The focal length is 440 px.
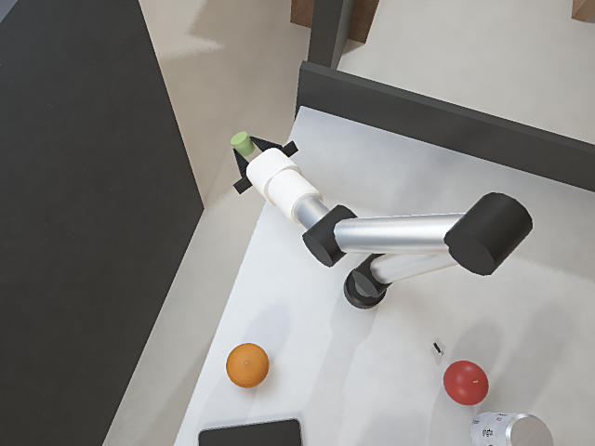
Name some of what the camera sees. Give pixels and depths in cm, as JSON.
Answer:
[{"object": "cylinder", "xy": [243, 144], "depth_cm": 75.9}]

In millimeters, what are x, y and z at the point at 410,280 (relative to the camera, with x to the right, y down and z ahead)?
(204, 103, 799)

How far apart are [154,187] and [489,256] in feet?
3.150

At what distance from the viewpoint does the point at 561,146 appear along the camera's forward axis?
80.7 cm

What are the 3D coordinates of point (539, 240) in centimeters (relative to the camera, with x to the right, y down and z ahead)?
(46.3, 3.3, 84.6)

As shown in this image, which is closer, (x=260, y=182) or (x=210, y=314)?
(x=260, y=182)

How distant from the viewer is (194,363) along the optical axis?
58.70 inches

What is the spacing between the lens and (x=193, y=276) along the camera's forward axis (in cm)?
160.3

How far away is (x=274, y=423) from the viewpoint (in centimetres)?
68.9

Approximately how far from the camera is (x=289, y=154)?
70.9cm

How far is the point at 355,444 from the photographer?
2.271 feet

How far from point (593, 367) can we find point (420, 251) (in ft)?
1.767

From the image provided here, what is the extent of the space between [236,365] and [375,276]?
24.8cm

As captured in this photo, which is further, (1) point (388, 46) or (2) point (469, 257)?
(1) point (388, 46)

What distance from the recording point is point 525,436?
59.9cm

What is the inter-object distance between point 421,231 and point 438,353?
0.388 m

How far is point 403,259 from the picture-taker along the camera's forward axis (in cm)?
54.7

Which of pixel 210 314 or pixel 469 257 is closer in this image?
pixel 469 257
